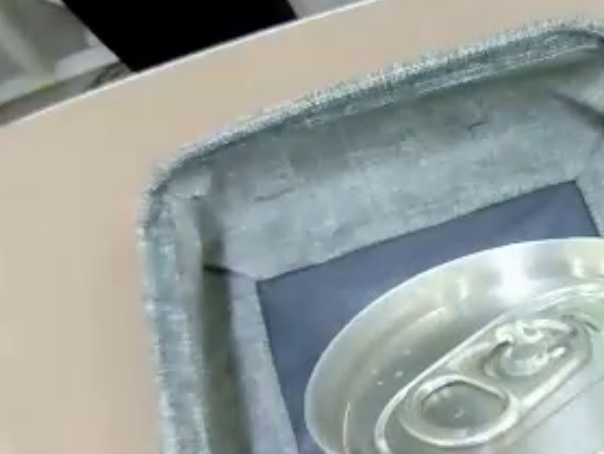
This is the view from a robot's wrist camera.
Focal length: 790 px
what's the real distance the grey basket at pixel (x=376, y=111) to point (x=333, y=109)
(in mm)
22 mm.
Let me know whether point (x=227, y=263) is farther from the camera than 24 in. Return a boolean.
False
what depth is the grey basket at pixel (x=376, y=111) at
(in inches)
13.5 in.
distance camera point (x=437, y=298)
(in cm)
12.6 cm.
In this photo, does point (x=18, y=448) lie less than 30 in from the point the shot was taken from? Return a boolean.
True
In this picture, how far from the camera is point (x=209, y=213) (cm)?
36.2 cm.
